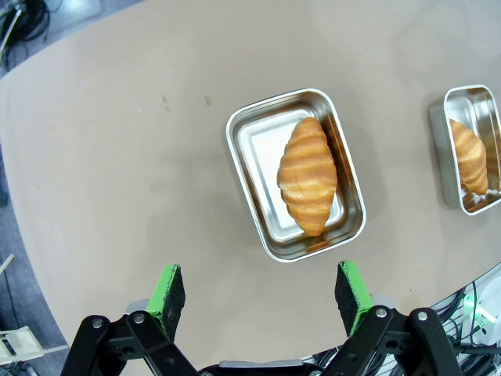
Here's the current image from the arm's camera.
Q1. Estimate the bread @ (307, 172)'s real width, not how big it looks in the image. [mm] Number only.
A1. 68

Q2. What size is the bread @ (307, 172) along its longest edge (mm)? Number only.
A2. 123

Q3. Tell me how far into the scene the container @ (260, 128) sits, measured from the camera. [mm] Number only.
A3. 356

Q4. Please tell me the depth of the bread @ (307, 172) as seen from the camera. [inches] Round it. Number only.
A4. 13

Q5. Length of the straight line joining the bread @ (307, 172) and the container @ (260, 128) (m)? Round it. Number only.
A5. 0.09

